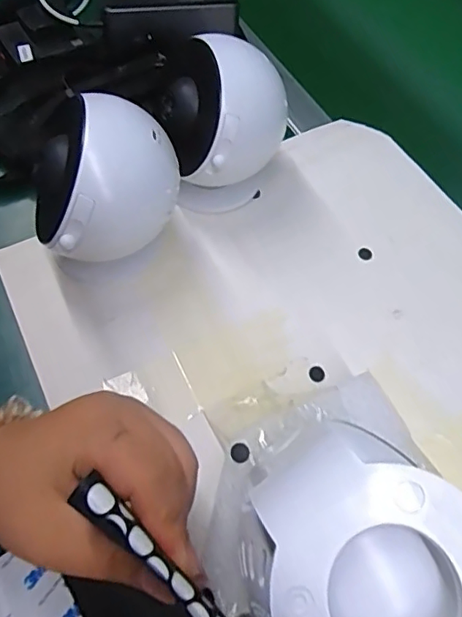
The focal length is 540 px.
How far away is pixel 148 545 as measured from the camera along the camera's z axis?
0.645ft

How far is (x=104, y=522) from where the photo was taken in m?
0.197

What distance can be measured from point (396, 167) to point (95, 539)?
0.367m

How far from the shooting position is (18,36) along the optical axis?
0.461 metres

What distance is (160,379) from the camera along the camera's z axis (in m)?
0.362

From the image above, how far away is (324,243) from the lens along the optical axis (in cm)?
42.6

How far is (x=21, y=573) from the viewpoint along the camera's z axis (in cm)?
30.6

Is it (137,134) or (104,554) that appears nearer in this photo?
(104,554)

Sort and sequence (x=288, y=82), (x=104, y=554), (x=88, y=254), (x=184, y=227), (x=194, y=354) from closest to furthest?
1. (x=104, y=554)
2. (x=88, y=254)
3. (x=194, y=354)
4. (x=184, y=227)
5. (x=288, y=82)

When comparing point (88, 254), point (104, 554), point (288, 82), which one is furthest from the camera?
point (288, 82)

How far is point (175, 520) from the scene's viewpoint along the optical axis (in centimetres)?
21.5

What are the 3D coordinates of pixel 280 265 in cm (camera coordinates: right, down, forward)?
(3.7, -3.4, 41.2)

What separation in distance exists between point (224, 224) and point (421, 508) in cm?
26.5

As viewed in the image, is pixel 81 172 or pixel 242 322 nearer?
pixel 81 172

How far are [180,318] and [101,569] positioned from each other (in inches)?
7.44

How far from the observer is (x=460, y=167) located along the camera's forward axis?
4.497 ft

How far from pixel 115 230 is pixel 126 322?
0.084 metres

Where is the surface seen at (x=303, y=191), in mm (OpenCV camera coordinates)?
(61, -99, 445)

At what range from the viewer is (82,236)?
1.027ft

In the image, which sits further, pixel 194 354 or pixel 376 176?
pixel 376 176

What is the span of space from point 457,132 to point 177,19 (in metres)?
1.118

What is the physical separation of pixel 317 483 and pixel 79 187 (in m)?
0.196

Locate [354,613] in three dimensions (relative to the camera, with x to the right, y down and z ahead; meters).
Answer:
(0.046, 0.111, 0.222)
